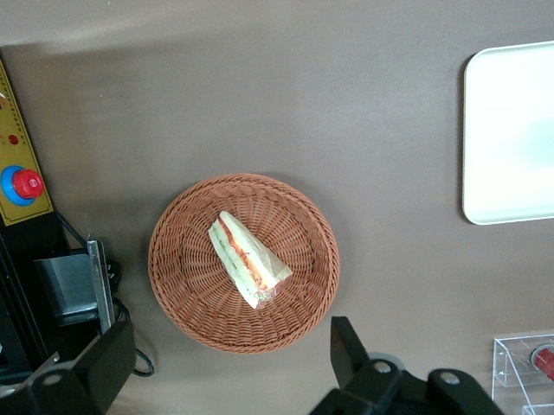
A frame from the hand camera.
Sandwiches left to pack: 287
1. Let me know the depth of the sandwich seen at <248, 260>.
around 46.0 centimetres
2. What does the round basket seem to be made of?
Woven wicker
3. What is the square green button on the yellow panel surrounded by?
The button is round and red; a blue ring surrounds it.
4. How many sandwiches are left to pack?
There are 287 sandwiches left to pack.
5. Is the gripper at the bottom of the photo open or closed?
Open
